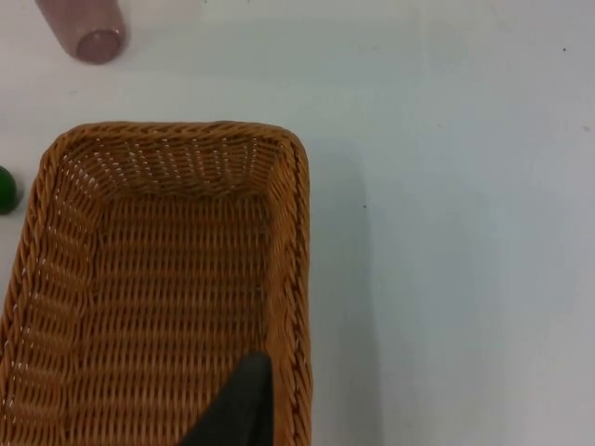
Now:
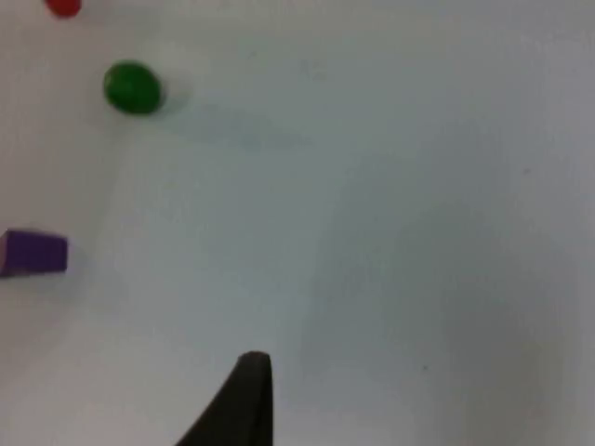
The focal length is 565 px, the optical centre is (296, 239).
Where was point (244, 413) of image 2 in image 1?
on the gripper
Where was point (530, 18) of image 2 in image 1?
[356, 68]
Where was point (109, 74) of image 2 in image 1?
out of view
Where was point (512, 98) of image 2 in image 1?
[352, 139]
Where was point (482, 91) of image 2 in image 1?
[326, 137]
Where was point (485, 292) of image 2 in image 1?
[357, 315]
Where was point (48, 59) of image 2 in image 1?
out of view
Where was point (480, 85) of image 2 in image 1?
[322, 132]
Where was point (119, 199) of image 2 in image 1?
out of view
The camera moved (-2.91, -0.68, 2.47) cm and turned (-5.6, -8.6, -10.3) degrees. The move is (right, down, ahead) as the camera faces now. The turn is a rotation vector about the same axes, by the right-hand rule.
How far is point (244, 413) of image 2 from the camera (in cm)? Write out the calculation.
In image 1: it moves with the camera, so can't triangulate
Estimated depth: about 8.9 cm
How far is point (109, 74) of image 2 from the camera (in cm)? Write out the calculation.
In image 1: out of view, so can't triangulate
Estimated depth: about 45.3 cm
